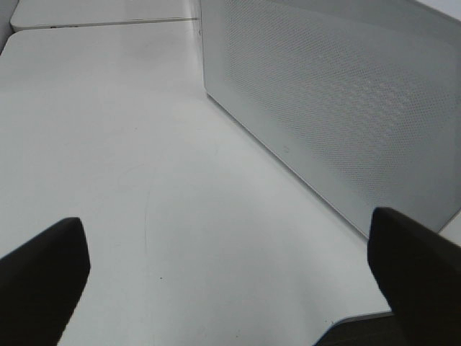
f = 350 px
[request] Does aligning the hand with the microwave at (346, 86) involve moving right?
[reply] Yes
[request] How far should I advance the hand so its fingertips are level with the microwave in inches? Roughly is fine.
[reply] 8
